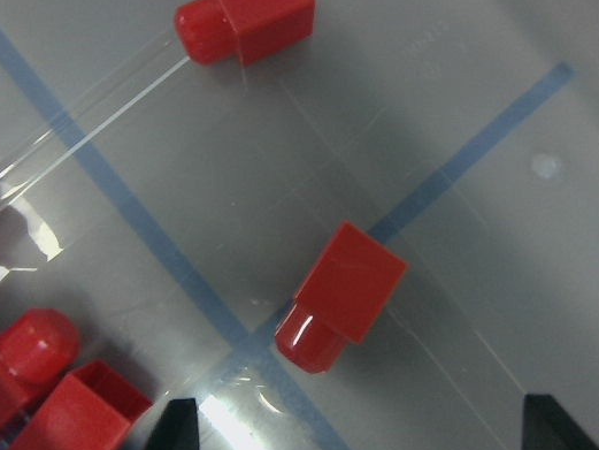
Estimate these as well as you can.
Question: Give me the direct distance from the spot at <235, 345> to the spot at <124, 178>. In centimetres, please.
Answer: 9.0 cm

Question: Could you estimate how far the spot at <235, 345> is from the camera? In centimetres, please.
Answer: 23.7 cm

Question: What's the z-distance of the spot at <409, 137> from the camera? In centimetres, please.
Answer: 25.1 cm

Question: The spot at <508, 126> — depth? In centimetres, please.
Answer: 25.3 cm

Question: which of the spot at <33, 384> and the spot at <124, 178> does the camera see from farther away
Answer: The spot at <124, 178>

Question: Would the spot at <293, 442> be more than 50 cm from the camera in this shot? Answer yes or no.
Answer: No

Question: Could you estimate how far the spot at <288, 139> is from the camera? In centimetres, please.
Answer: 24.9 cm

